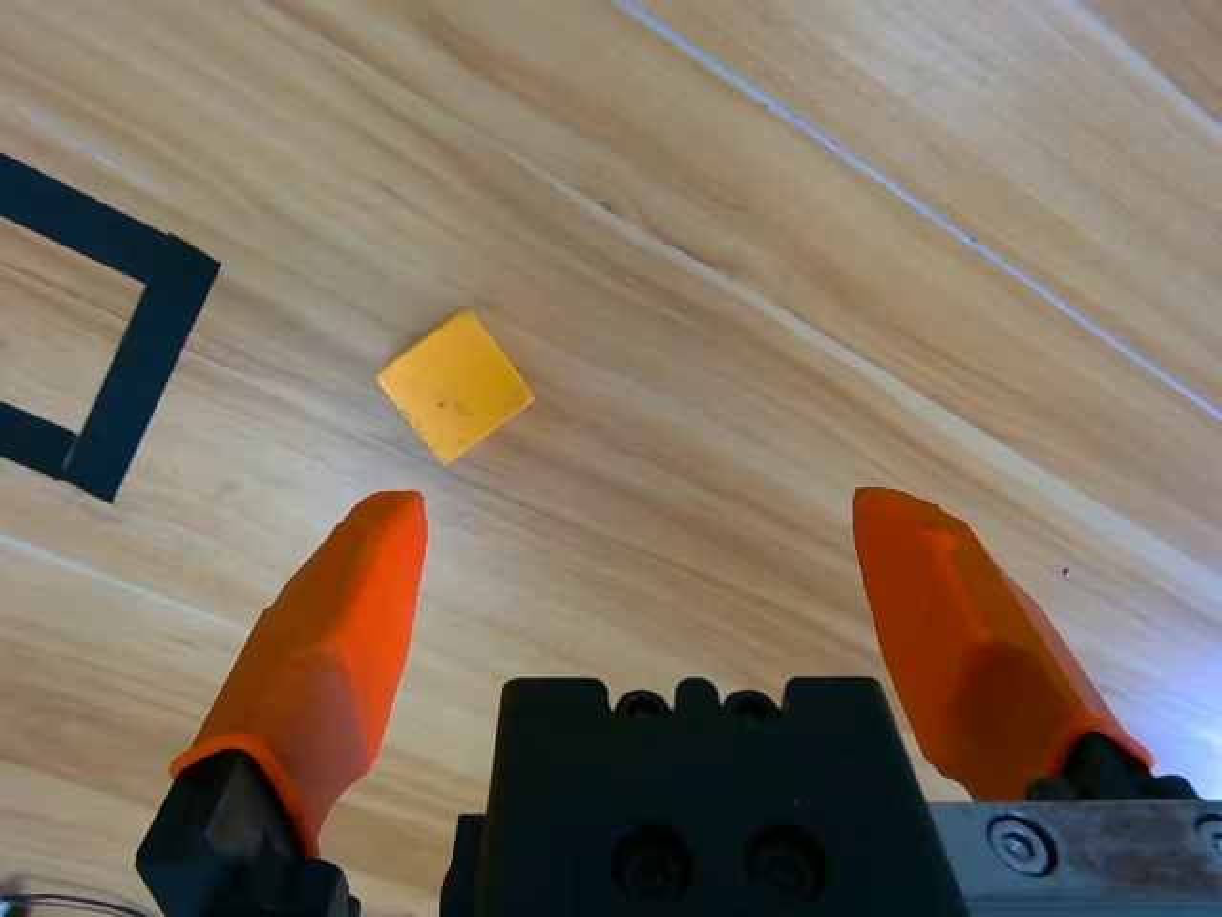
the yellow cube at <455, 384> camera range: 11in
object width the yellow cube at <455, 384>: 2in
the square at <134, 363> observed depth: 11in
